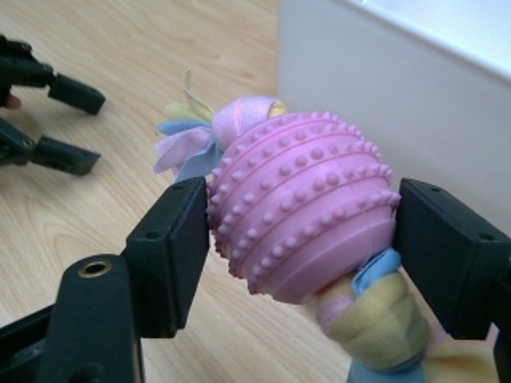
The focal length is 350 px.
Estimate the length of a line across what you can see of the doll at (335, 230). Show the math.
Actual span ≈ 4.6 cm
Edge pixels: (251, 293), (391, 190)
Span in the image = √((391 - 251)² + (293 - 190)²) = 174 px
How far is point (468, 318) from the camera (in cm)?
7.3
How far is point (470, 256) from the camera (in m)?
0.069
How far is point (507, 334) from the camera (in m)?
0.068
